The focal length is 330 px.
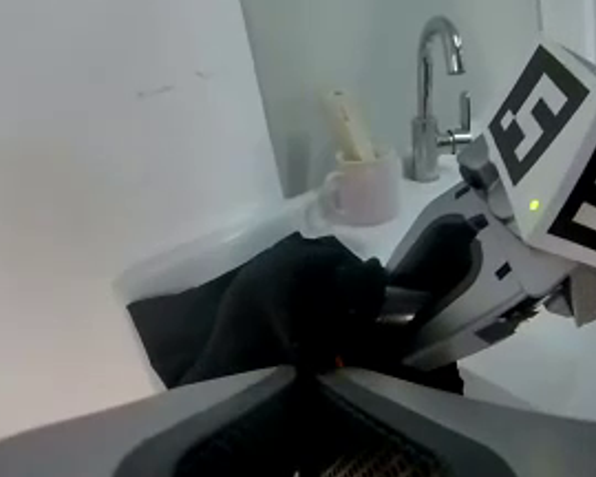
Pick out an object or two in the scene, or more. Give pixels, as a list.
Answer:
- cloth (257, 305)

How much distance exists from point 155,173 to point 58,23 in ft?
0.624

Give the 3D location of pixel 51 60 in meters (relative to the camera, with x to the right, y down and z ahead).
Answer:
(-0.246, -0.171, 0.259)

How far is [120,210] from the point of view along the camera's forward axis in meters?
0.345

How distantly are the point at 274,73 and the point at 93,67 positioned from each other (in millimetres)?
321

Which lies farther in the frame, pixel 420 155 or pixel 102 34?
pixel 420 155

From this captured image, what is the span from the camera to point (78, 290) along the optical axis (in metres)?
0.341

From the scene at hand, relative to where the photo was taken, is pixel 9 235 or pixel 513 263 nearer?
pixel 513 263

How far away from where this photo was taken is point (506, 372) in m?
0.303

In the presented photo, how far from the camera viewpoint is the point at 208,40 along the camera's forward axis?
1.112 ft

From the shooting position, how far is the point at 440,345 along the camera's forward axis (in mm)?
168

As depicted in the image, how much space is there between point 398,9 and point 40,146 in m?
0.745

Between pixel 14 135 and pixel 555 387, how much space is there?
609mm

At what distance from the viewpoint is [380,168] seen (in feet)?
1.374

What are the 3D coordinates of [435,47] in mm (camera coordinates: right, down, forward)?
(205, -280, 424)

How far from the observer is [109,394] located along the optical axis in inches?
15.37

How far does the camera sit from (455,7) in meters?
0.748

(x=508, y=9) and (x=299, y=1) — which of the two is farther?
(x=508, y=9)
